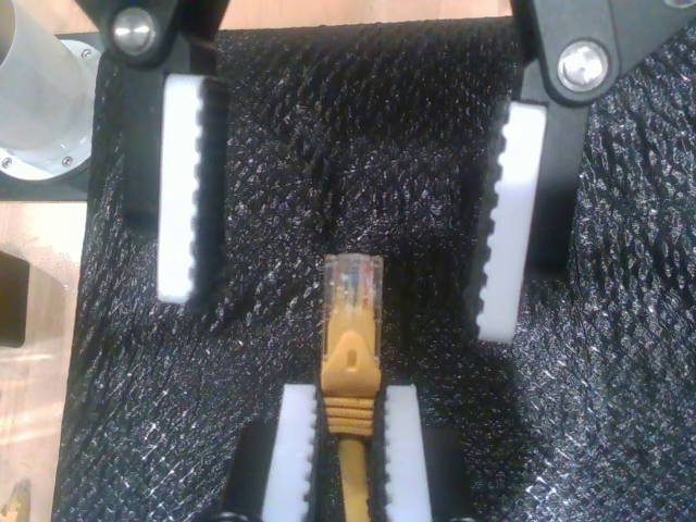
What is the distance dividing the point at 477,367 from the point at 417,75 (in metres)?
0.181

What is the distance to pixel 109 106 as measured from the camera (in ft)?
1.462

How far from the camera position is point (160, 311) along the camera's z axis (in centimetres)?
41.5

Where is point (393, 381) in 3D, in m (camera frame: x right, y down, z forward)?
(0.021, 0.070, 0.380)

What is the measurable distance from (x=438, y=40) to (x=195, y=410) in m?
0.271

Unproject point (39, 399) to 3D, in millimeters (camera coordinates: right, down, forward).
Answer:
(-238, 106, 503)

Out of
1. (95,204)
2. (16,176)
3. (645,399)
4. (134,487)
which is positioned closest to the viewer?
(645,399)

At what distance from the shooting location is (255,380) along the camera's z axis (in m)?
0.395

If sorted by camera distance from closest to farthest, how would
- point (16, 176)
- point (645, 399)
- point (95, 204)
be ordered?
1. point (645, 399)
2. point (95, 204)
3. point (16, 176)

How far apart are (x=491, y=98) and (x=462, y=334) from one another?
143 mm

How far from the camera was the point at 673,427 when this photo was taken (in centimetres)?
35.1

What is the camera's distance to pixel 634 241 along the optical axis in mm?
370

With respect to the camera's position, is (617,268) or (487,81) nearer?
(617,268)

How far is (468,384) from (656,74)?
210 millimetres

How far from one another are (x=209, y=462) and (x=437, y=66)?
27.5cm

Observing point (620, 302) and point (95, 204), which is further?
point (95, 204)

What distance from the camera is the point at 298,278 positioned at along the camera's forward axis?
0.400m

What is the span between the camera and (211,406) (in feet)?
1.304

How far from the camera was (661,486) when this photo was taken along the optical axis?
346mm

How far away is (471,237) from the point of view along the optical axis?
38.6cm

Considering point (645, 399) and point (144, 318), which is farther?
point (144, 318)

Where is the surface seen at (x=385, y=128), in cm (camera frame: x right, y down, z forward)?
(1.8, -8.0, 40.7)

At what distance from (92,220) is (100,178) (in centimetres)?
2.8
